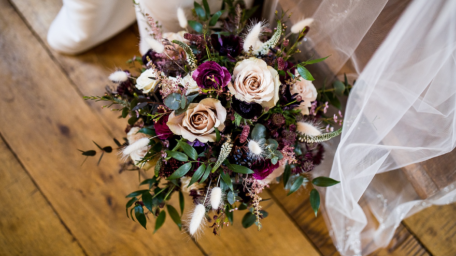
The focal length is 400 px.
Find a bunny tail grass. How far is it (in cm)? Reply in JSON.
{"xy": [196, 221], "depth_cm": 46.3}
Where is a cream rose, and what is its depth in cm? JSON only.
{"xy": [199, 121], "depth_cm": 45.7}
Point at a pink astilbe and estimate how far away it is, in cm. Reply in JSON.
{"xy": [255, 197], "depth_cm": 49.9}
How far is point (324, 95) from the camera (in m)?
0.592
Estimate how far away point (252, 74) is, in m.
0.452
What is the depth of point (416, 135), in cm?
51.5
